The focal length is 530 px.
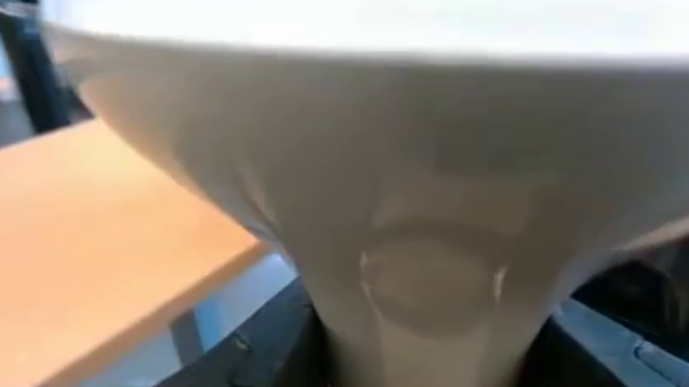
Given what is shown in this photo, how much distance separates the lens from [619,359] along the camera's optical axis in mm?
76

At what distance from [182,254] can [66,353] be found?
18.4 centimetres

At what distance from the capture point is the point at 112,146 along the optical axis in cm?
107.1

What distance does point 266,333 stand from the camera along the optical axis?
80 mm

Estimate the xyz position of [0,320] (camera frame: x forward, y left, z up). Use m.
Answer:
(0.541, 0.348, -0.129)

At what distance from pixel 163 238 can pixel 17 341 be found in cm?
21.2

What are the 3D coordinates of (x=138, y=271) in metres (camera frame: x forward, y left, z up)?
(0.611, 0.235, -0.089)

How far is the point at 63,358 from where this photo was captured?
0.478 m

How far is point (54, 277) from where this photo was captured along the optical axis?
0.609 metres

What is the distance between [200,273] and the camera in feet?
1.963

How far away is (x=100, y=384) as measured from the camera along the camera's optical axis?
63mm

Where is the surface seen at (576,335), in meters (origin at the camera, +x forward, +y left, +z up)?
(0.082, -0.037, -0.022)

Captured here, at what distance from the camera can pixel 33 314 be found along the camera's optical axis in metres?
0.546

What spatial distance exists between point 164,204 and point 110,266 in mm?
174

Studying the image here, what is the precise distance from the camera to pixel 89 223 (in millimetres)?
740

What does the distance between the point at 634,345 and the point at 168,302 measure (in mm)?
531

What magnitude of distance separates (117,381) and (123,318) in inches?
20.13
